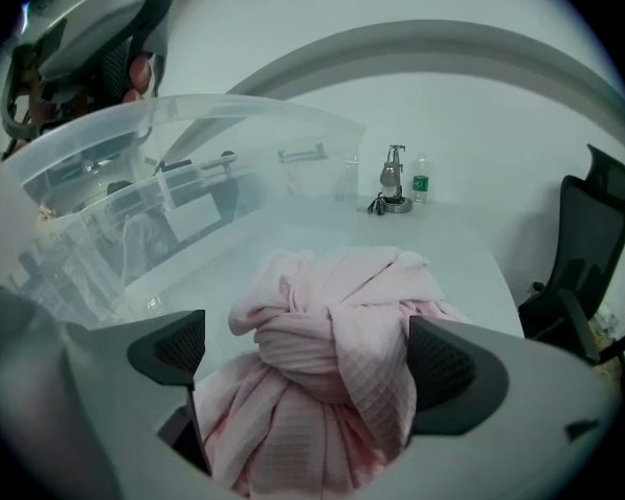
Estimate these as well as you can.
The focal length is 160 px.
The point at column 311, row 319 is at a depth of 9.1 centimeters.
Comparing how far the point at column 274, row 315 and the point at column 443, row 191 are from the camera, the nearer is the point at column 274, row 315.
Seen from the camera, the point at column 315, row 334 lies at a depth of 8.6 centimeters.
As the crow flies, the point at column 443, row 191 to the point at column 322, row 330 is 79.6 centimeters.
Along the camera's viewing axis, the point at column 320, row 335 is 8.6 centimeters out.
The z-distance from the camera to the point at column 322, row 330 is 8.7 centimeters.
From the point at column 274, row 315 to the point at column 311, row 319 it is 2.4 centimeters.
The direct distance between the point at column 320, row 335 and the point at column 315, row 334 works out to 0.3 centimeters.
